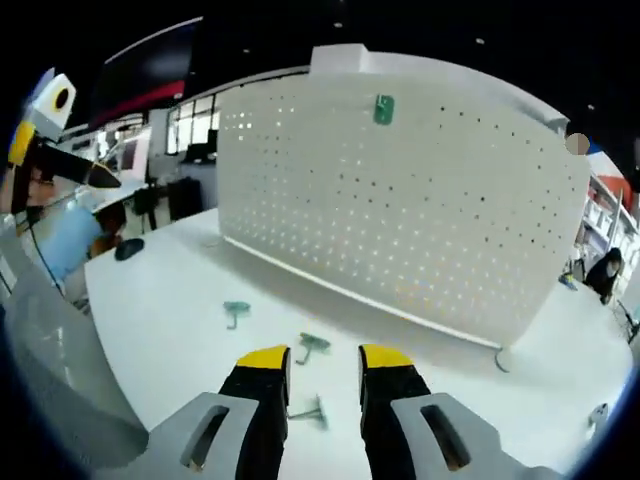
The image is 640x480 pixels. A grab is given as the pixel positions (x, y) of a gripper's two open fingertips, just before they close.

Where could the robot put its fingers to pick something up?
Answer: [[213, 307], [261, 309]]

